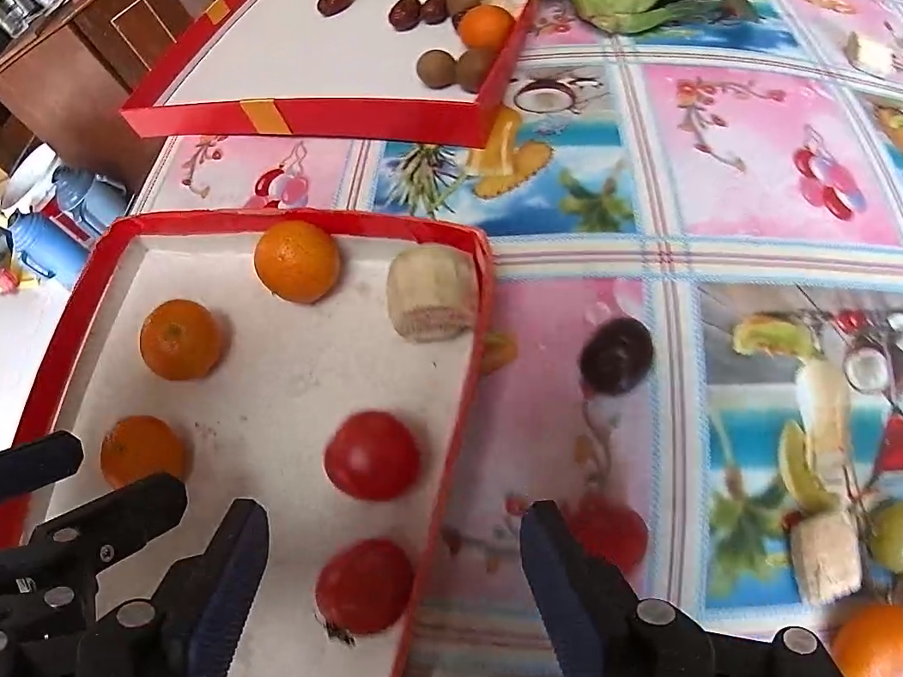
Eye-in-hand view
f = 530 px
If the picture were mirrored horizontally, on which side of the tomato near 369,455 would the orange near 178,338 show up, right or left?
right
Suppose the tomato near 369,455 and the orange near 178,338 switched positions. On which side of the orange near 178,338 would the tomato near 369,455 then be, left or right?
left
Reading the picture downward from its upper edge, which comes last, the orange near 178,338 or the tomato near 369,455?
the tomato
